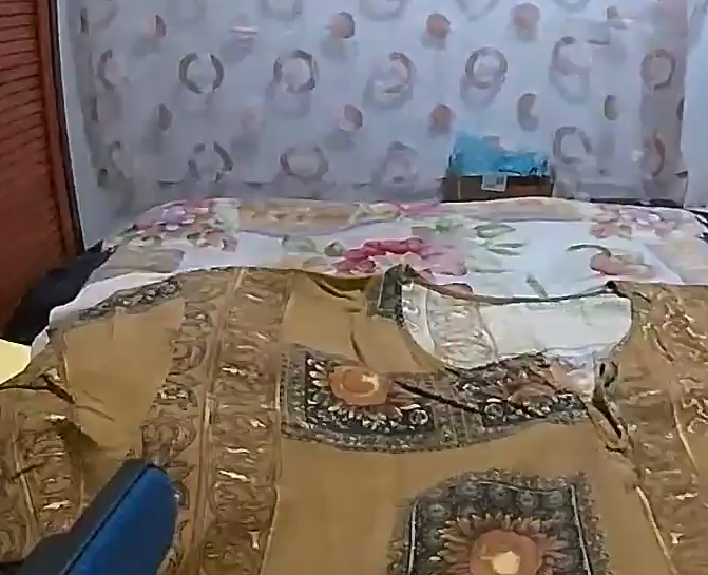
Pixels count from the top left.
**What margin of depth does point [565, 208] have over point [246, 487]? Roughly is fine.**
124 cm

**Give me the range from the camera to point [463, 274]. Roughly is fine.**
119 cm

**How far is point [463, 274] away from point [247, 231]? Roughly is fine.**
49 cm

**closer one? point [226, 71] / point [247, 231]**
point [247, 231]

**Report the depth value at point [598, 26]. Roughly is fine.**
195 cm

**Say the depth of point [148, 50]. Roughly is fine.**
207 cm

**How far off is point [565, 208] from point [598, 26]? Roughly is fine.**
86 cm

